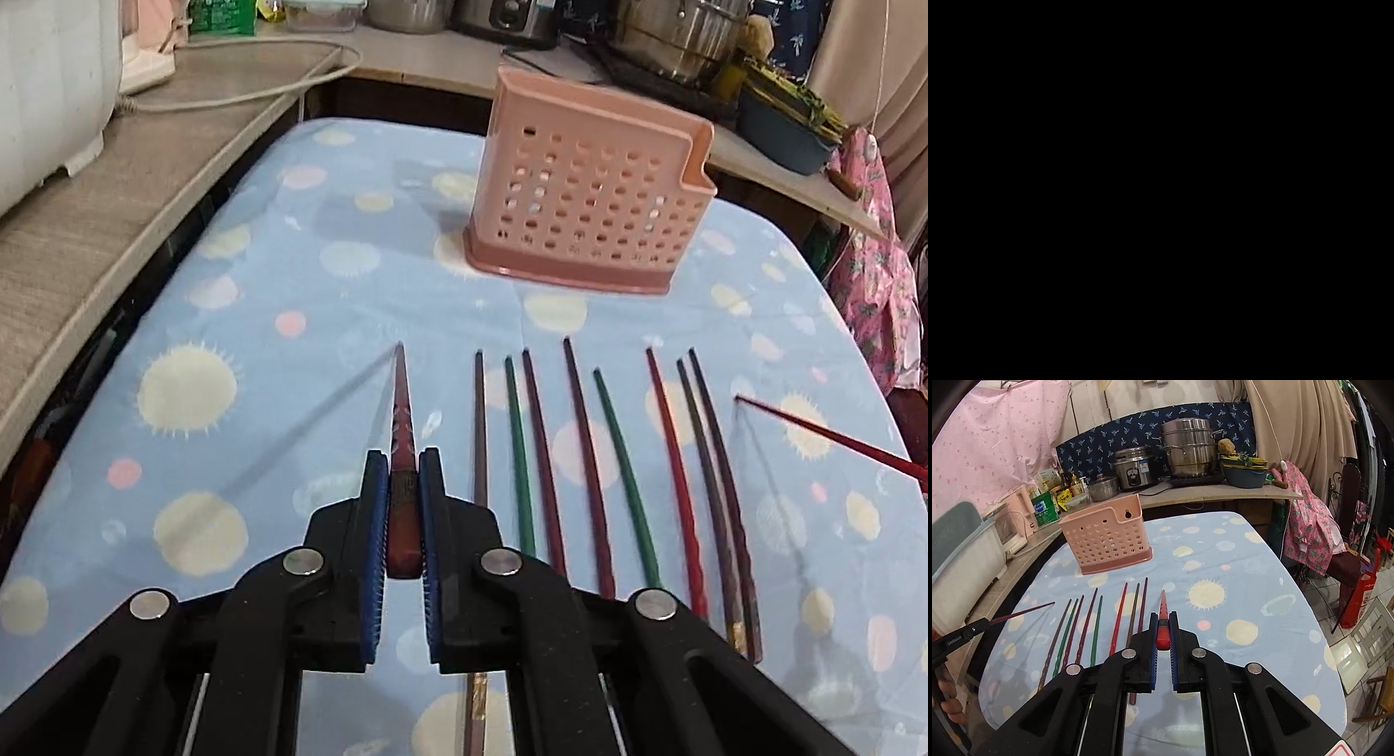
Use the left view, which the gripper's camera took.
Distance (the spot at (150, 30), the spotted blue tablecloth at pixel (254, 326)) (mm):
511
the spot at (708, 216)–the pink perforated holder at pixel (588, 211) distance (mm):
310
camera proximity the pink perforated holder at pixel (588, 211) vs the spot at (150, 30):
pink perforated holder at pixel (588, 211)
